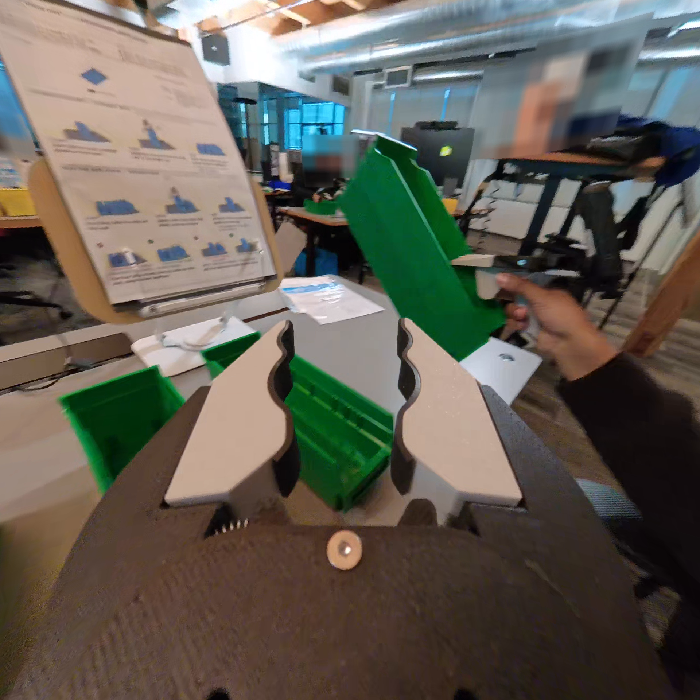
pixel (395,253) compared to pixel (669,302), nearer:
pixel (395,253)
camera proximity pixel (337,280) vs pixel (234,280):
pixel (234,280)
distance from pixel (694,366) to pixel (234,280):
337.6 cm
direct distance pixel (26,498)–pixel (395,253):
52.5 cm
depth reading for pixel (694,366):
227.9 cm
lens-to-pixel (26,498) distance:
33.5 cm
